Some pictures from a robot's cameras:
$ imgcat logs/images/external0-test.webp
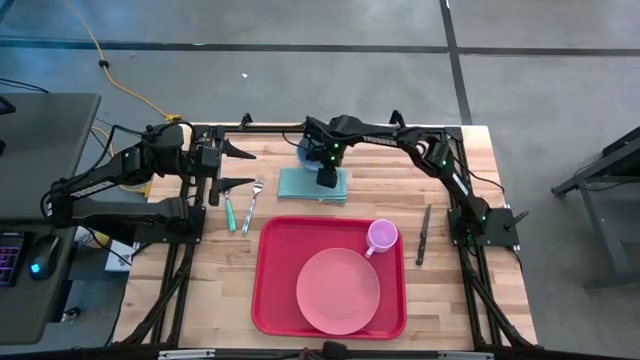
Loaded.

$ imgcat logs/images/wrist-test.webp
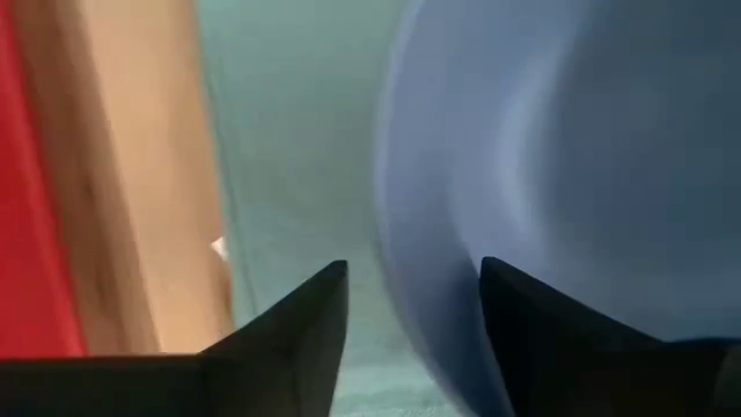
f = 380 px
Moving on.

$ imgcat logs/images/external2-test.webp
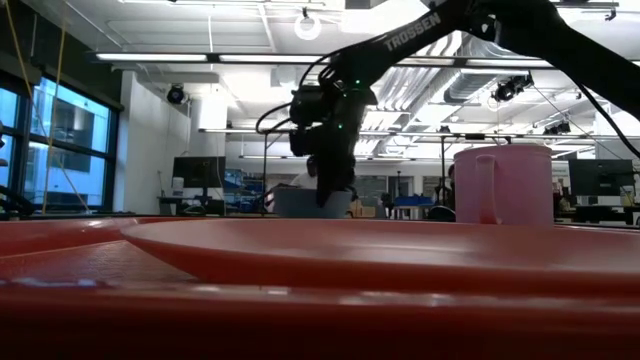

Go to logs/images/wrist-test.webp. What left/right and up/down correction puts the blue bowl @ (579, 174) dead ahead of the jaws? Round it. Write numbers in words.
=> right: six centimetres / up: two centimetres
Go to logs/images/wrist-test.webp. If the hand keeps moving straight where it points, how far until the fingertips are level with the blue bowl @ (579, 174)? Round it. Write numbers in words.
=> two centimetres
